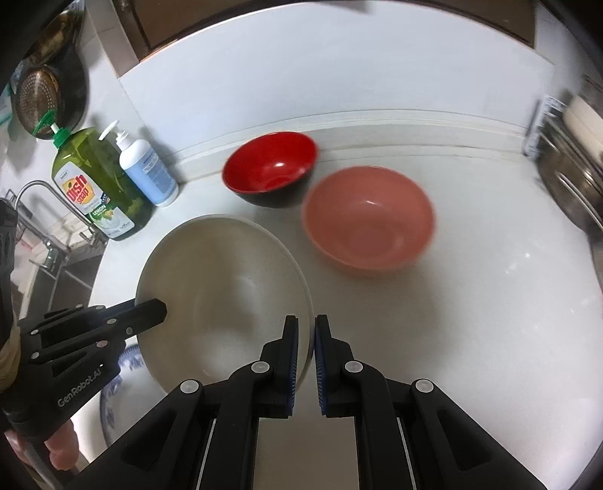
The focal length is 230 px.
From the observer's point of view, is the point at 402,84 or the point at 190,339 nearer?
the point at 190,339

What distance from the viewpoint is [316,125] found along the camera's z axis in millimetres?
309

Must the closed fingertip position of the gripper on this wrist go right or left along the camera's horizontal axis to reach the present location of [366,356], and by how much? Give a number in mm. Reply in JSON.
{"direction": "right", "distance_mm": 54}

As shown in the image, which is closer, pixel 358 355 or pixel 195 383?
pixel 195 383

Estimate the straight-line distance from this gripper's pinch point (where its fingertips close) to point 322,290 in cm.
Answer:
10.3

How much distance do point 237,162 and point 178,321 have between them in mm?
217

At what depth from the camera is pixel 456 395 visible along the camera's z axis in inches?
5.96

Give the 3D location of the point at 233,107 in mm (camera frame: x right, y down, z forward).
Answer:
(-106, -221, 277)

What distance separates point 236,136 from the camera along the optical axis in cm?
32.0

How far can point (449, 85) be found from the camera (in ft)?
0.747

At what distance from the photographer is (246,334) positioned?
15.5cm

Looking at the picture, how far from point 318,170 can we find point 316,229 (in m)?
0.140

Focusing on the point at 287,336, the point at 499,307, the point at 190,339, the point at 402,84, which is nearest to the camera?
the point at 287,336

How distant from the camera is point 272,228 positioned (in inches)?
11.02

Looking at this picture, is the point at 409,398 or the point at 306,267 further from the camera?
the point at 306,267

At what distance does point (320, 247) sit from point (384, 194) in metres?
0.107

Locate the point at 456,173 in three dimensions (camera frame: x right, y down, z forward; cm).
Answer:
(23.0, -13.0, 28.2)

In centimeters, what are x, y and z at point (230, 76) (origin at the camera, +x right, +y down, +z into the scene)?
(-10.2, -24.8, 23.1)

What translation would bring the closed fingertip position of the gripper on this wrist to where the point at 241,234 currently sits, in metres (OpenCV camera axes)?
(-0.040, -0.051, 0.010)

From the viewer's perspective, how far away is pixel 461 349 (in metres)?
0.173

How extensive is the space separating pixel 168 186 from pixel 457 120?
1.645ft

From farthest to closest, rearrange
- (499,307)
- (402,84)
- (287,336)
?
(402,84) → (499,307) → (287,336)

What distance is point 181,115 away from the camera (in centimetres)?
26.9

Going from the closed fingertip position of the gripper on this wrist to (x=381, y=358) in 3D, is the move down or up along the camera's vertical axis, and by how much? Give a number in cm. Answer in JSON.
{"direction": "down", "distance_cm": 5.3}

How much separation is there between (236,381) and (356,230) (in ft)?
0.675

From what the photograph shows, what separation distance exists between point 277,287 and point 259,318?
0.095ft

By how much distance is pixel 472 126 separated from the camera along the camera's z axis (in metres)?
0.276
